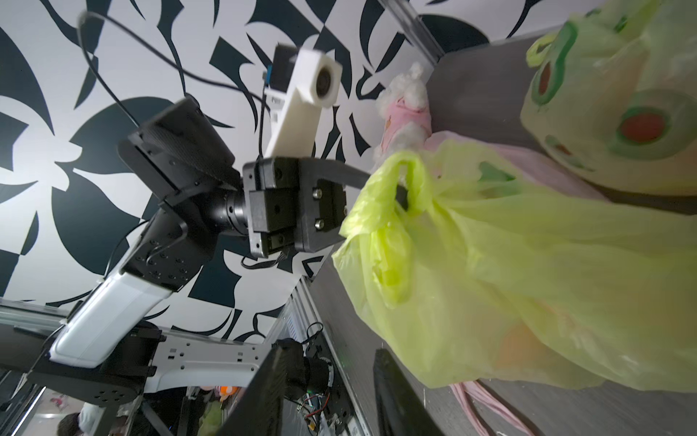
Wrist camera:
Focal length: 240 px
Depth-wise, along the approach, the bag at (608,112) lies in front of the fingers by 0.13 meters.
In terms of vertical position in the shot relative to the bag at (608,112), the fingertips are further down.
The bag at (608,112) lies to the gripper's right.
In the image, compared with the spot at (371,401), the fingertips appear higher.
